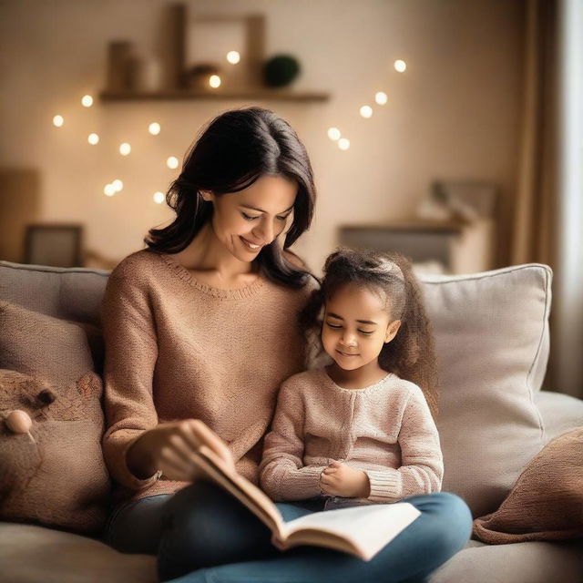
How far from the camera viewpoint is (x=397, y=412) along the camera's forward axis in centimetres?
148

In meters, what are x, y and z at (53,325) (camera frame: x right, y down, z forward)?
(-0.46, 0.07, 1.59)

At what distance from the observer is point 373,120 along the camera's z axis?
401 cm

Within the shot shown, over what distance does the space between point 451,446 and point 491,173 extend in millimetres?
2632

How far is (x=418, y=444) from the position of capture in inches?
56.7

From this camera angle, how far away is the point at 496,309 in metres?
1.70

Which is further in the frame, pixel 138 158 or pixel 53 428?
pixel 138 158

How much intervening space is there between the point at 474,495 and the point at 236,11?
3085 mm

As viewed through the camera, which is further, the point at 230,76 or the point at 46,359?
the point at 230,76

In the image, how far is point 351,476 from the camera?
1352 mm

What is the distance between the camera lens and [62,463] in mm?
1435

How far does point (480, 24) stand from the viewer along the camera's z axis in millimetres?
3951

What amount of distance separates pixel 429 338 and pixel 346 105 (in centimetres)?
260

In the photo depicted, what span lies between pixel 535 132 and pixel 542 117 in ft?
0.28

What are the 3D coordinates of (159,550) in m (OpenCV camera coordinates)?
(-0.20, 0.40, 1.25)

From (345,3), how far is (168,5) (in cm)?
89

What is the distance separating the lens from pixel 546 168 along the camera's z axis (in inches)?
137

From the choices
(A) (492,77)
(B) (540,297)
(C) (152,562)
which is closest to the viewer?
(C) (152,562)

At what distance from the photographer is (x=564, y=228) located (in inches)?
127

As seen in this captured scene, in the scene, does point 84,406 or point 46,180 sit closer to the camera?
point 84,406

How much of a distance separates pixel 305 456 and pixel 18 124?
3301mm

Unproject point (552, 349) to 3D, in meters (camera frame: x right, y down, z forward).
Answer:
(1.04, 0.23, 3.26)

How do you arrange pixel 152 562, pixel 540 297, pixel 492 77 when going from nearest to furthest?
pixel 152 562 → pixel 540 297 → pixel 492 77
